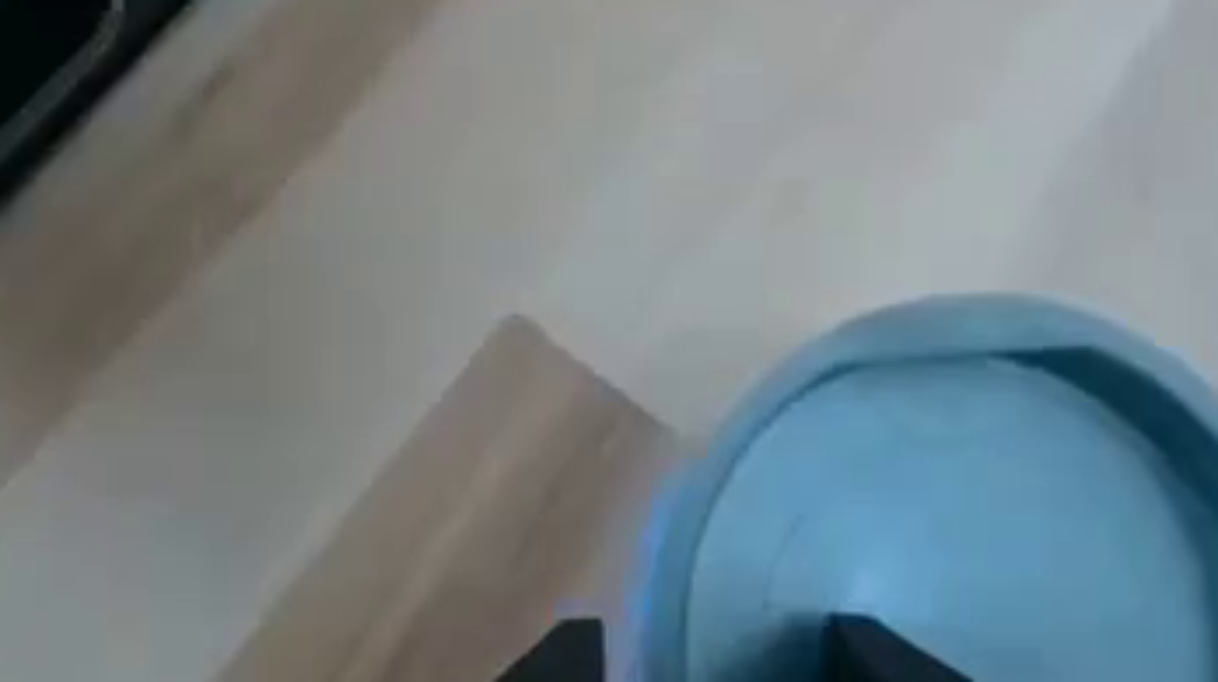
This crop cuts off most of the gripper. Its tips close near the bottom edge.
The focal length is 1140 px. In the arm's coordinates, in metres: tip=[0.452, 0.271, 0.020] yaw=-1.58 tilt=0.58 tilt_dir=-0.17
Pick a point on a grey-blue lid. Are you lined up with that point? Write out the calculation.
Grey-blue lid: pixel (981, 477)
Where the gripper would land: (714, 674)
Error right in the image ≈ 0.024 m
Error up in the image ≈ 0.017 m
Image right, in the arm's axes = (cos(yaw), sin(yaw)) = (cos(-1.58), sin(-1.58)) = (-0.009, -1.000)
Image up, in the arm's axes = (-sin(yaw), cos(yaw)) = (1.000, -0.009)
Move = error right * image right + error up * image up = 0.024 * (-0.009, -1.000) + 0.017 * (1.000, -0.009) = (0.017, -0.024) m
Goal = tip + move = (0.452, 0.271) + (0.017, -0.024) = (0.469, 0.247) m
Length of the move = sqrt(0.017^2 + (-0.024)^2) = 0.029 m
Lined up (within 0.02 m)? 0.029 >= 0.02, so no
